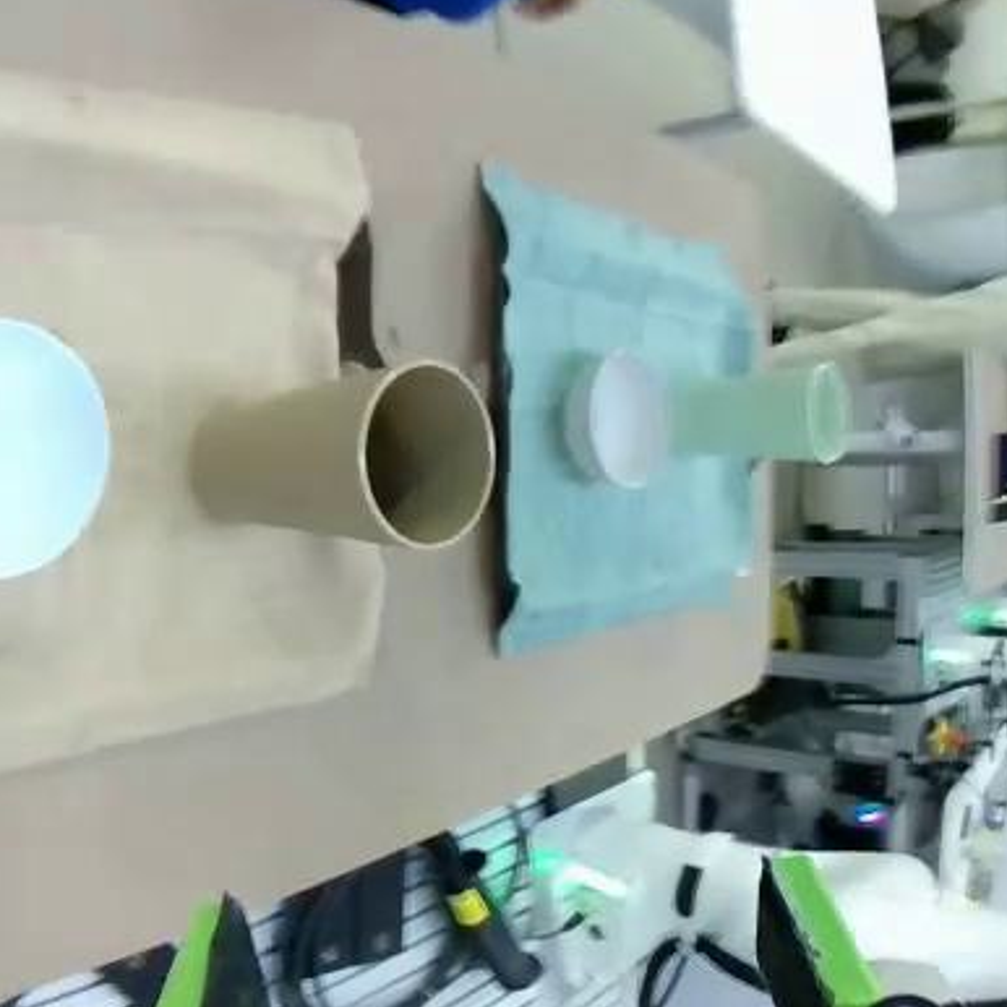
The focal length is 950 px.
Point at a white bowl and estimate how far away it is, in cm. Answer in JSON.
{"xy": [614, 410], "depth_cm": 75.4}
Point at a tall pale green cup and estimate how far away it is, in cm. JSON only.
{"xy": [789, 413], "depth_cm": 78.6}
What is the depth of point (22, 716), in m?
0.408
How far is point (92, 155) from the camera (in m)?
0.410
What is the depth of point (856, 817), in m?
3.002
